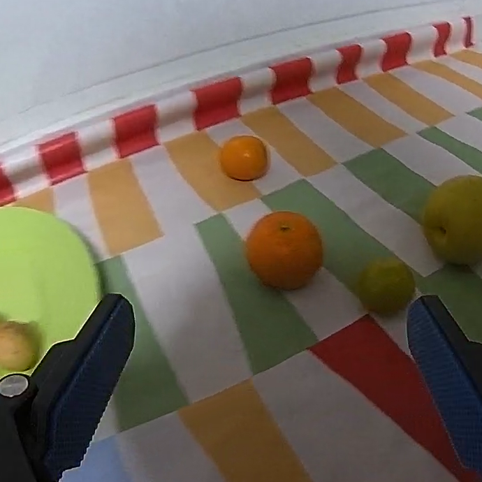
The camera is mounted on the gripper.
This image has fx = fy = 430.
How broad is the small orange @ (284, 243)? -> 4.0 cm
Using depth, how far is the green plate @ (13, 262) from the small orange @ (284, 243)? -> 18.0 cm
The green plate @ (13, 262) or the small green lime @ (385, 284), farther from camera? -> the green plate
